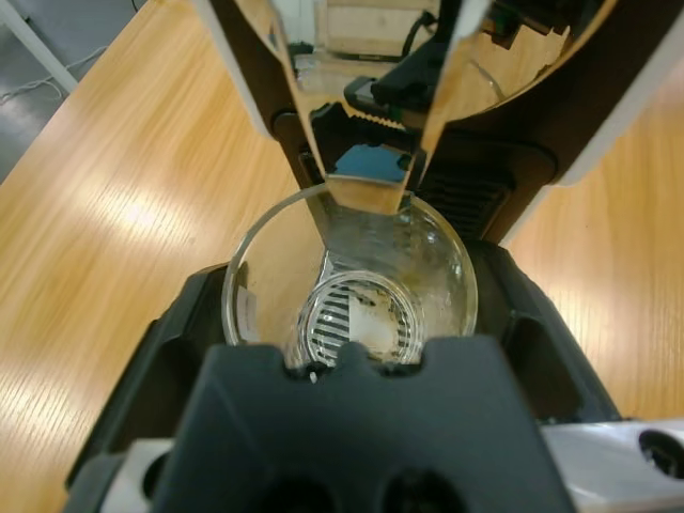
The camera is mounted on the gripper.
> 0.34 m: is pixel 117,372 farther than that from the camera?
no
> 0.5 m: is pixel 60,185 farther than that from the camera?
no
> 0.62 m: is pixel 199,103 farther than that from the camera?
no
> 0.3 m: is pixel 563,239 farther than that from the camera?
no
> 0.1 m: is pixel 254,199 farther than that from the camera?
yes
